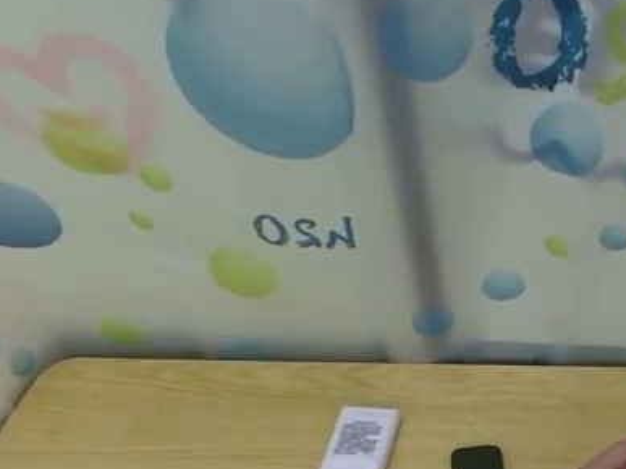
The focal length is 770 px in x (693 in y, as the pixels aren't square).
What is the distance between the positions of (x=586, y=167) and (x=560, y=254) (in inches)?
3.80

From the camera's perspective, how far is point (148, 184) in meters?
0.672

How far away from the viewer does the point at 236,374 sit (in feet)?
2.440

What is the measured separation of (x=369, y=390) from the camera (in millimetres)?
694

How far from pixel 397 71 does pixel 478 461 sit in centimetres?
32.8

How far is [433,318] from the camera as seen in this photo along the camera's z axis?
0.685m

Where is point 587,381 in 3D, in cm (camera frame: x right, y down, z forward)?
(23.2, 14.2, 65.7)

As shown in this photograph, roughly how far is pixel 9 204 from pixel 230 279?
0.519 feet

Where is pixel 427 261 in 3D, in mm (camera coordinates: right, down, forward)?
(87, 22, 646)

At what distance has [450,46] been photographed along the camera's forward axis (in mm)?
532

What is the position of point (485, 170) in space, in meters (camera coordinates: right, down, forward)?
(0.125, -0.058, 0.600)

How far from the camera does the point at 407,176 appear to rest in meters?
0.595

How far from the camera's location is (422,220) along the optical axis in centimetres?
62.4

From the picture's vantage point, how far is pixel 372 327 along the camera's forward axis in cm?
70.6

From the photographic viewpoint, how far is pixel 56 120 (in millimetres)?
652
